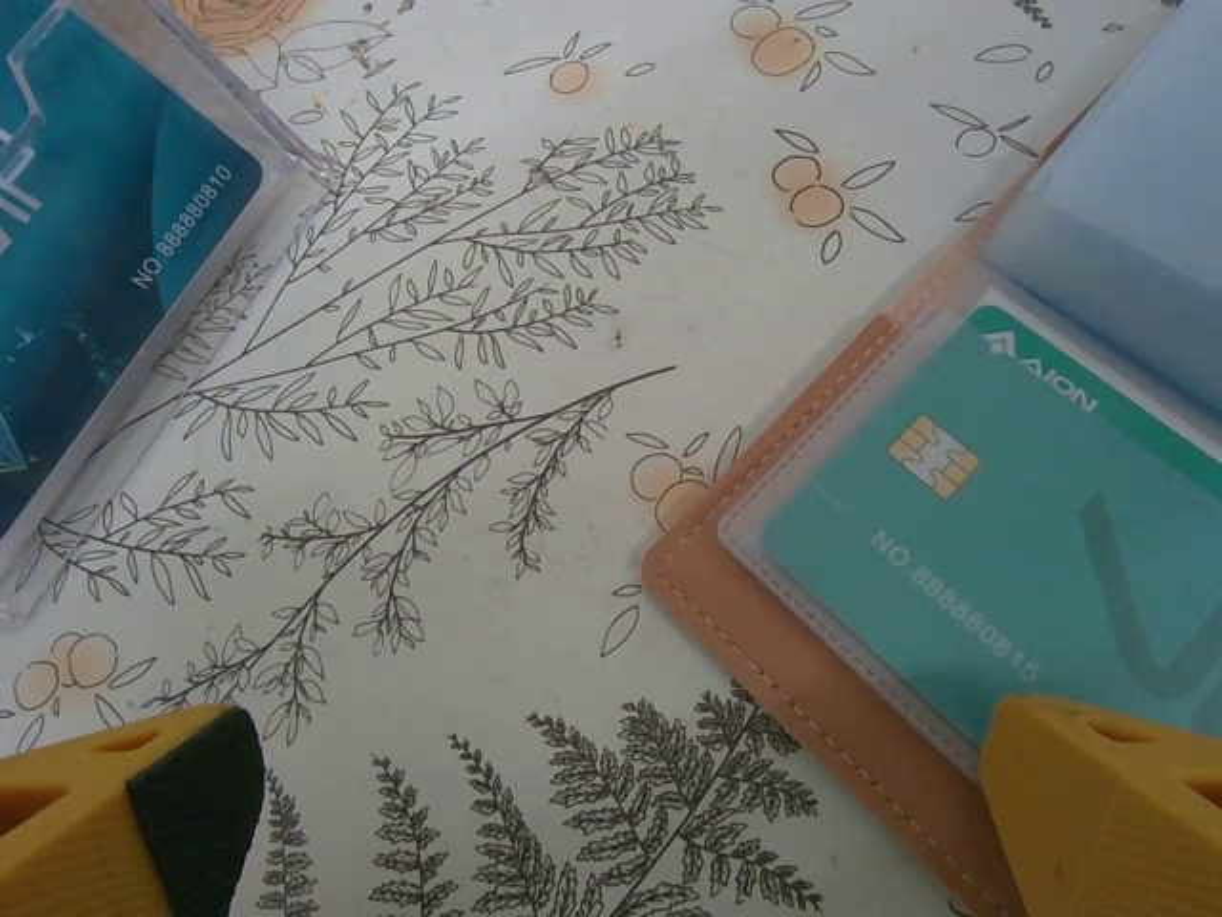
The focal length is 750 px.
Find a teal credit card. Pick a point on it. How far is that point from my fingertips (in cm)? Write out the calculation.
Where the fingertips would meet: at (618, 739), depth ≈ 9.3 cm
Teal credit card: at (1012, 533), depth ≈ 10.5 cm
Forward = object depth − fingertip depth = 10.5 − 9.3 = 1.2 cm
Right of the fingertips ≈ 5.6 cm
Down from the fingertips ≈ -2.4 cm
Total distance = √(forward² + right² + down²) = √(1.2² + 5.6² + (-2.4)²) = 6.2 cm
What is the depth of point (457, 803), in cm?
11.4
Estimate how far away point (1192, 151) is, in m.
0.113
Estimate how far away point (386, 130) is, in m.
0.156
